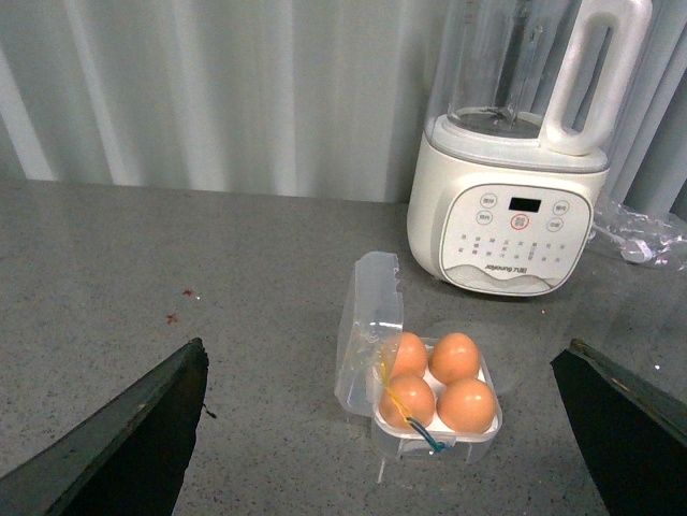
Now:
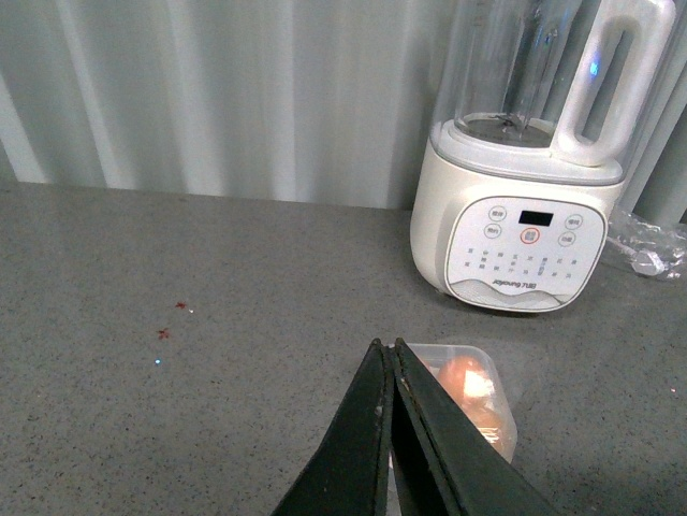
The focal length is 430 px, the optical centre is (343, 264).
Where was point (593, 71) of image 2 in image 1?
[577, 65]
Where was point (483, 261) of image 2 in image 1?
[476, 247]
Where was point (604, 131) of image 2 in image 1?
[588, 122]
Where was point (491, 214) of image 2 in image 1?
[482, 201]
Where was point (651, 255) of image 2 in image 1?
[639, 243]
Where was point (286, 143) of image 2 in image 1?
[286, 139]
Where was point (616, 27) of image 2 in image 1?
[598, 23]
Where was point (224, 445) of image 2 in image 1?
[232, 417]
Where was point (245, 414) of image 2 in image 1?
[251, 390]
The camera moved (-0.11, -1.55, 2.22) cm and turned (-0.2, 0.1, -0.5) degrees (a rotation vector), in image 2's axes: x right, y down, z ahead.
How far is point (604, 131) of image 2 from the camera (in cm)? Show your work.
Match in image 1: (588, 122)
Lens distortion: small
Without the rotation = (588, 122) rotated by (0.2, -0.1, 0.5) degrees = (589, 123)
Shift in x = 589 - 604 = -15 px
Pixels from centre = 589 - 343 = 246 px
Depth = (focal length × move right - pixels from centre × move ahead) / shift = (430 × (-0.11) - 246 × 2.22) / (-15) = (-47.3 - 546.12) / (-15) = -593.42 / (-15) = 39.6 cm
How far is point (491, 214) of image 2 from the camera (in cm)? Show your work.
Match in image 1: (482, 201)
Lens distortion: small
Without the rotation = (482, 201) rotated by (0.2, -0.1, 0.5) degrees = (482, 201)
Shift in y = 201 - 214 = -13 px
Pixels from centre = 201 - 264 = -63 px
Depth = (focal length × move down - pixels from centre × move ahead) / shift = (430 × (-1.55) - (-63) × 2.22) / (-13) = (-666.5 - (-139.86)) / (-13) = -526.64 / (-13) = 40.5 cm
